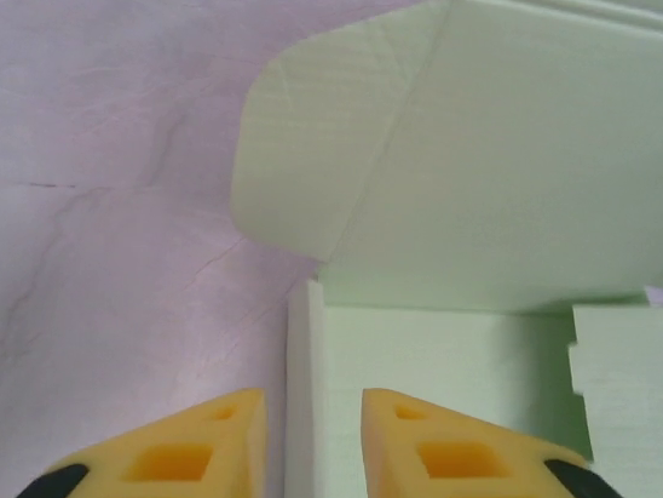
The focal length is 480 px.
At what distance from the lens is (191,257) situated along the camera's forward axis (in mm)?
201

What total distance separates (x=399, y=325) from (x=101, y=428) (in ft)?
0.425

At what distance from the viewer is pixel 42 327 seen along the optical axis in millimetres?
175

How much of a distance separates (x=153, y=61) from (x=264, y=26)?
64 mm

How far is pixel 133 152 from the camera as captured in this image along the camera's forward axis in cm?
20.7

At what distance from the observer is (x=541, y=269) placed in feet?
0.606

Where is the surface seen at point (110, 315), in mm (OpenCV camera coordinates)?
(-87, 26, 184)

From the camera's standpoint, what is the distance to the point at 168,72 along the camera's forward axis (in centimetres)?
22.5

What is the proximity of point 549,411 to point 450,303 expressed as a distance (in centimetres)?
7.3

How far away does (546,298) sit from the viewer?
21.6 cm

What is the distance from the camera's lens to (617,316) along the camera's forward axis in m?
0.205

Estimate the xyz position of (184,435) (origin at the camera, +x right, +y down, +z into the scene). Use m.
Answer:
(-0.022, 0.028, 0.071)

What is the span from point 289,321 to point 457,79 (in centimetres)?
12.7

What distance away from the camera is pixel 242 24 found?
0.246 meters

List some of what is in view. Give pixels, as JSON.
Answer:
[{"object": "box wall", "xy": [306, 343]}]

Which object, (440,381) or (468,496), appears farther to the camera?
(440,381)

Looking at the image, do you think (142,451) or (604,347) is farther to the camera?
(604,347)

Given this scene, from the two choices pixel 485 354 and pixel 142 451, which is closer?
pixel 142 451
